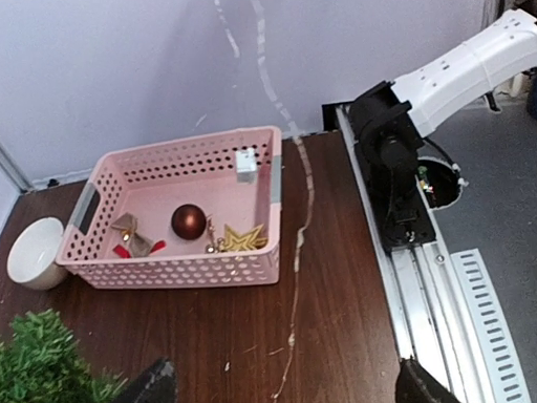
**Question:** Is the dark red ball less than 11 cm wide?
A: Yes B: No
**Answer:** A

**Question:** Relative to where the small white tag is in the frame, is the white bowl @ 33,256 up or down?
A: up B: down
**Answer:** B

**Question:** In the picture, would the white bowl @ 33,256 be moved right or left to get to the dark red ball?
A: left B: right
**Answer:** B

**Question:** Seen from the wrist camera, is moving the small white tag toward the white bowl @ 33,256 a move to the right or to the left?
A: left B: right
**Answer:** A

